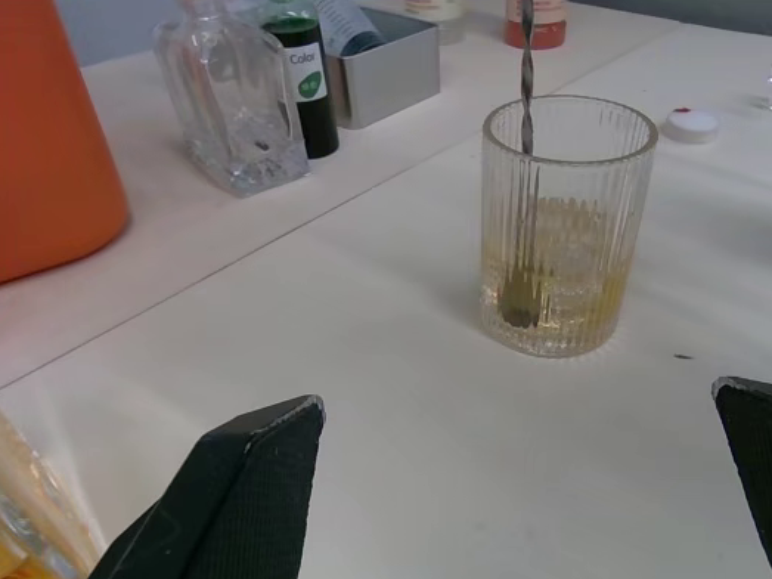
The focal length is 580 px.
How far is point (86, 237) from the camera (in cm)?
32.4
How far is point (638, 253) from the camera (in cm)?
32.6
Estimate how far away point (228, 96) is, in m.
0.34
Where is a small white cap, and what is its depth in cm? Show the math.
Position in the image: (688, 124)
Edges: (665, 123), (718, 129)
Apparent size = sqrt((718 - 665)^2 + (129 - 123)^2) = 53 px
Physical size: about 3.8 cm
Depth = focal length * physical size / apparent size = 580 * 3.8 / 53 = 41.6 cm
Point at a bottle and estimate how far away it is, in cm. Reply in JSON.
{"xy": [222, 65], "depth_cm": 33.4}
